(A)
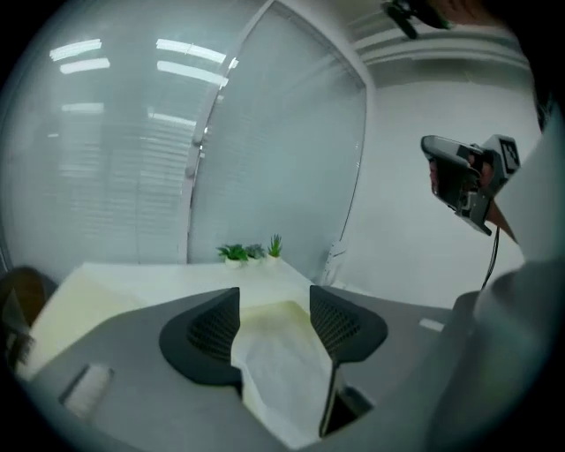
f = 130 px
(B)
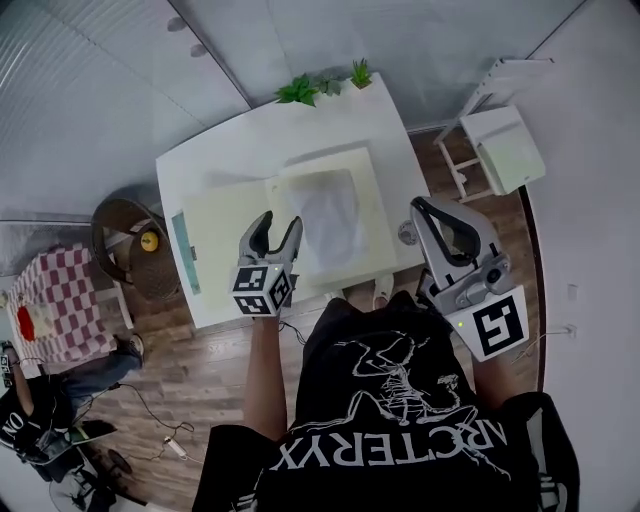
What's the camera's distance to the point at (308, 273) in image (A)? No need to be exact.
96 centimeters
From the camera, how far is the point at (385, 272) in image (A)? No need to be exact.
86 centimeters
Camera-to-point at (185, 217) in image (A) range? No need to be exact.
40 centimeters
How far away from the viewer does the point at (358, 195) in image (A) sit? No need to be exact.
103 centimeters
